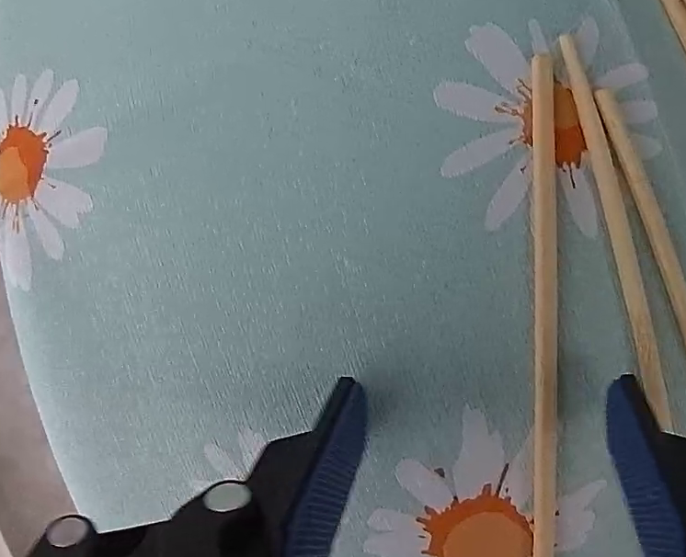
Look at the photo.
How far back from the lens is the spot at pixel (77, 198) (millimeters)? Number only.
143
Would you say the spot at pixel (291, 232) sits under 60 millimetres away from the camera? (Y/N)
N.
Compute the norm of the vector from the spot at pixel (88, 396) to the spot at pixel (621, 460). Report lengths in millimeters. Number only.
133
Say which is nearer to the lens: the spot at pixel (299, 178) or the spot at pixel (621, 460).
spot at pixel (621, 460)
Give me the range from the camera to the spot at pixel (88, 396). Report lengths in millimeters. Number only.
143
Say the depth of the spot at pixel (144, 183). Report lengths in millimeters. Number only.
139
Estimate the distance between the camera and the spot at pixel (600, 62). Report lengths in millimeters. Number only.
122
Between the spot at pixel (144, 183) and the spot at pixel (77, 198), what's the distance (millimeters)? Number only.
22
